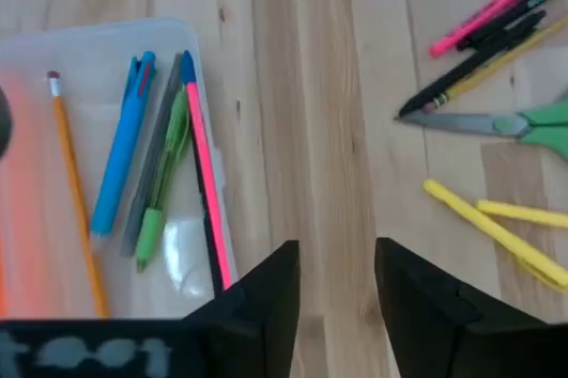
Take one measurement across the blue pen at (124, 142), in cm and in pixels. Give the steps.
Real size ≈ 13.7 cm
Endpoints: (100, 240), (147, 52)
Size in the image = √((147 - 100)² + (240 - 52)²) = 194 px
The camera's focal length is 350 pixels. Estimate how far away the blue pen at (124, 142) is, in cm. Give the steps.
Depth = focal length · real size / size in the image = 350 · 13.7 / 194 = 24.7 cm
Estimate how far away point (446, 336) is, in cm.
6.4
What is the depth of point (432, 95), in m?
0.260
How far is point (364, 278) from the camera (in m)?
0.249
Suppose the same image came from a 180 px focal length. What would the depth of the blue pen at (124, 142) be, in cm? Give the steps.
Depth = focal length · real size / size in the image = 180 · 13.7 / 194 = 12.7 cm
